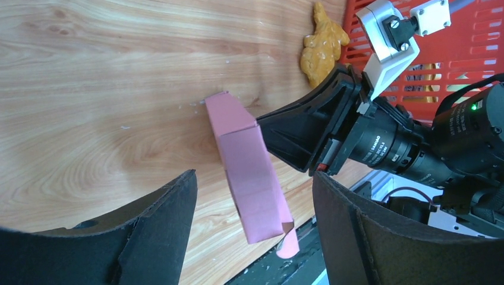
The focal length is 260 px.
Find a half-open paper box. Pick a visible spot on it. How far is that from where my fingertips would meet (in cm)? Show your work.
Where the fingertips would meet: at (254, 175), depth ≈ 14.9 cm
Half-open paper box: at (267, 219), depth ≈ 15.1 cm
Forward = object depth - fingertip depth = 15.1 - 14.9 = 0.2 cm
Right of the fingertips ≈ 0.8 cm
Down from the fingertips ≈ 2.6 cm
Straight-line distance = √(forward² + right² + down²) = √(0.2² + 0.8² + 2.6²) = 2.7 cm
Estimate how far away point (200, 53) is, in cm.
24.9
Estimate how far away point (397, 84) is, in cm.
35.7
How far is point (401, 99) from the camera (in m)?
0.352
